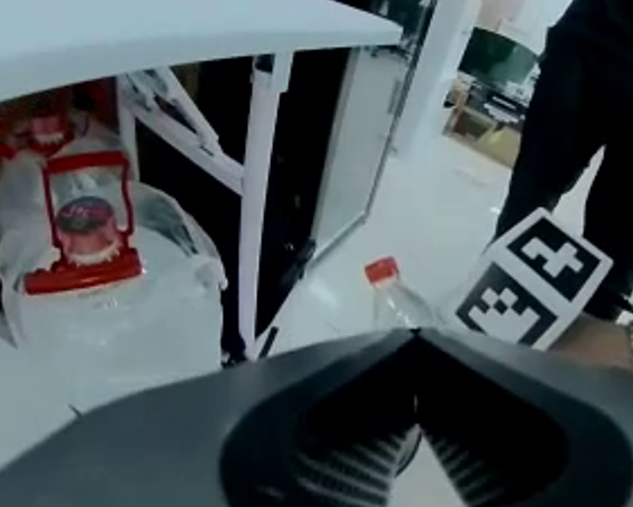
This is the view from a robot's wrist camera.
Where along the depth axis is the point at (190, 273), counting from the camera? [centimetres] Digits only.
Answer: 41.2
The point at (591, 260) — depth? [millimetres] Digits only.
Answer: 166
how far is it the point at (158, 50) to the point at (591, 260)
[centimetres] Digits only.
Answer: 24.8
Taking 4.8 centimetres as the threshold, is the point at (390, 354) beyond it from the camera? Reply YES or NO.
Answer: YES.
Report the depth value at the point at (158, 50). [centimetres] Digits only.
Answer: 11.4
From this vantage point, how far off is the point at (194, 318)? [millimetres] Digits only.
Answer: 431
